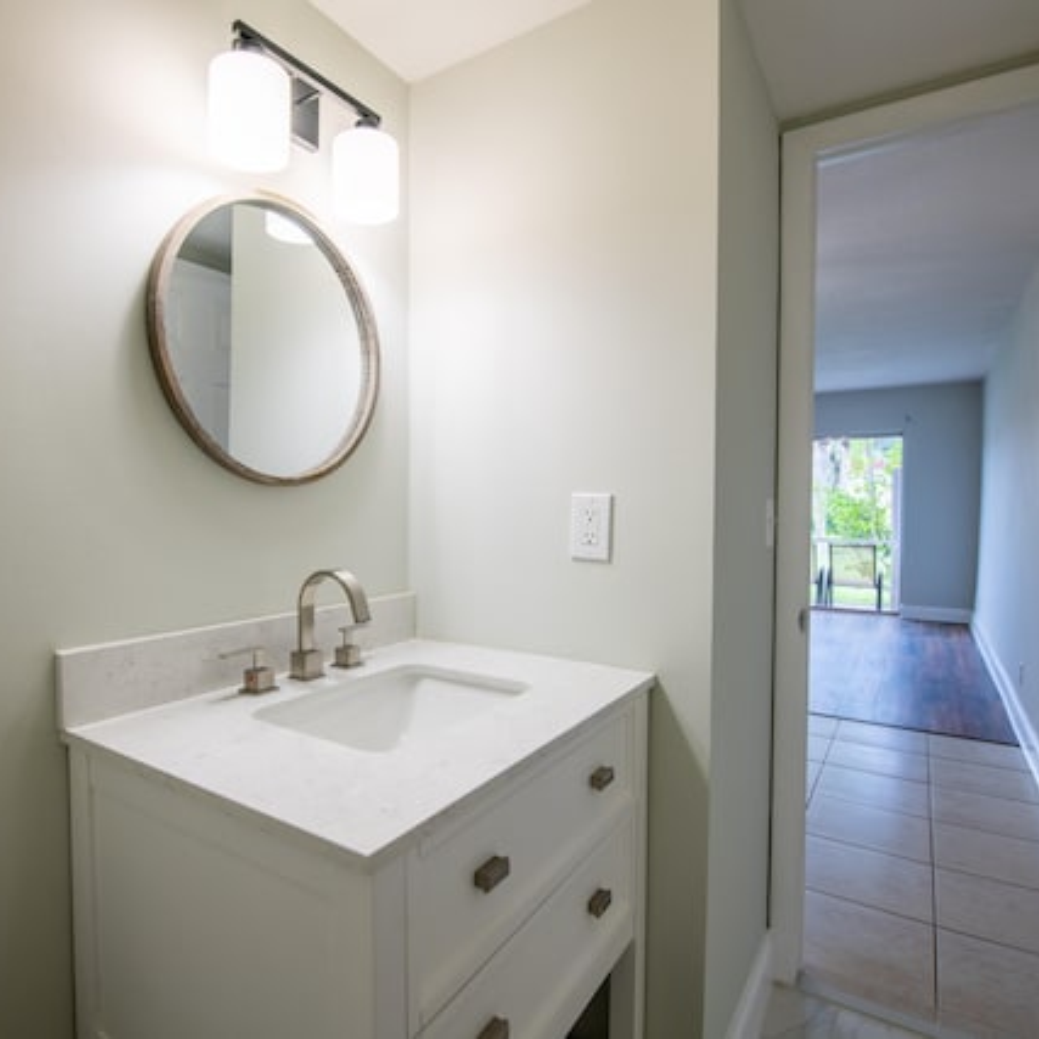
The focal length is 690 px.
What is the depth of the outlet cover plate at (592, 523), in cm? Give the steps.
Opposite edges: (592, 492), (590, 562)
Real size ≈ 13.8 cm
Size in pixels = √((592 - 590)² + (562 - 492)²) = 70 px
Depth = focal length · real size / size in pixels = 690 · 13.8 / 70 = 136.0 cm
